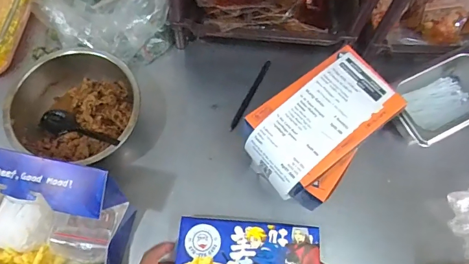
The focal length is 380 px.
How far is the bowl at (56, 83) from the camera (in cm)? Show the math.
Opposite edges: (2, 107), (140, 107)
Physical span across the line of sight ≈ 18.8 cm
Span in pixels = 140 − 2 = 138 px
Depth = focal length × physical span ÷ span in pixels = 380 × 18.8 ÷ 138 = 51.8 cm
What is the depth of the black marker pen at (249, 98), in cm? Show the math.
Opposite edges: (269, 60), (230, 130)
Physical span across the line of sight ≈ 12.4 cm
Span in pixels = √((269 − 230)² + (130 − 60)²) = 80 px
Depth = focal length × physical span ÷ span in pixels = 380 × 12.4 ÷ 80 = 58.9 cm
